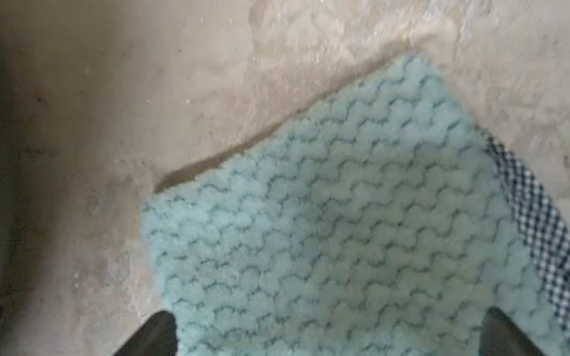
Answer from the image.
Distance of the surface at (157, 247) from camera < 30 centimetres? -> Yes
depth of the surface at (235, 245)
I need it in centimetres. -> 15.5 centimetres
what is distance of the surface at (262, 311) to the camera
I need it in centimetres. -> 15.0 centimetres
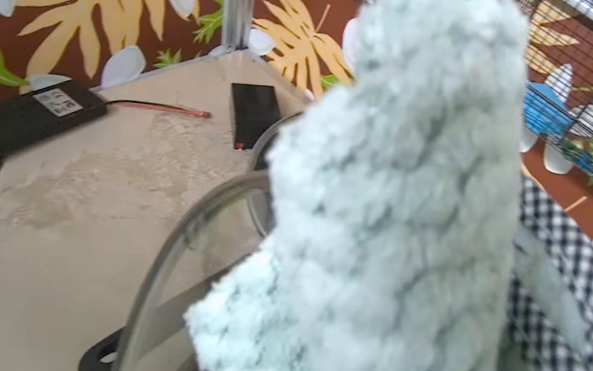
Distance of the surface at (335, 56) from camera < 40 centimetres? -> No
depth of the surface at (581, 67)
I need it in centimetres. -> 45.7 centimetres
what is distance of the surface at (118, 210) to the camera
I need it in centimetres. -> 60.8 centimetres
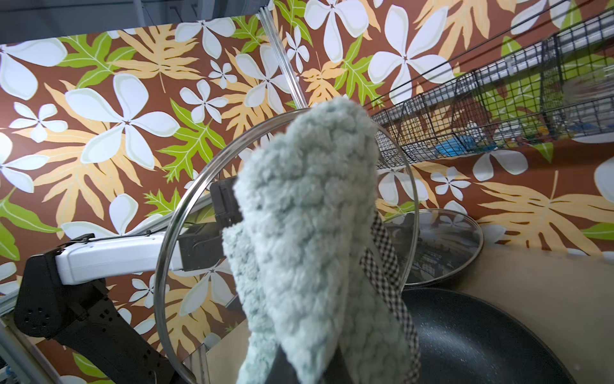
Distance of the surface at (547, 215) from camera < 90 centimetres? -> Yes
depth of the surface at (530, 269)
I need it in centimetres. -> 45.5 centimetres
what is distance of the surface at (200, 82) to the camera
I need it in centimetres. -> 75.1 centimetres
